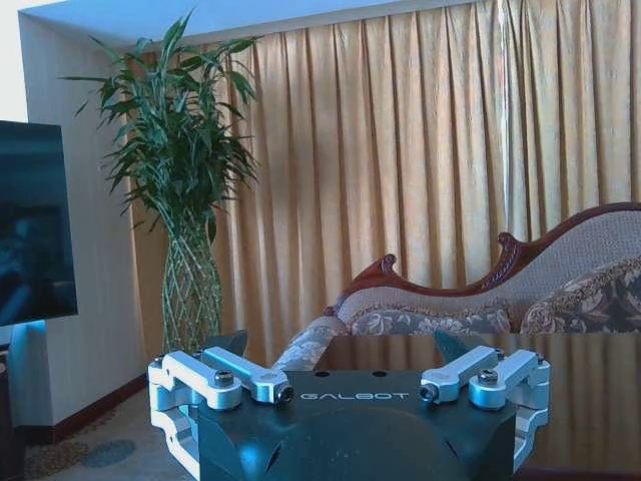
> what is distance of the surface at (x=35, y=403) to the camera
roughly 2.11 m
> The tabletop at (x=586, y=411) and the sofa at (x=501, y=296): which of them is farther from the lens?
the sofa
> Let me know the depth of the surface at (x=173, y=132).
roughly 1.89 m
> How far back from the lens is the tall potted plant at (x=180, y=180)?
roughly 1.92 m
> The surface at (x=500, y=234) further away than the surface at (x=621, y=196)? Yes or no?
no
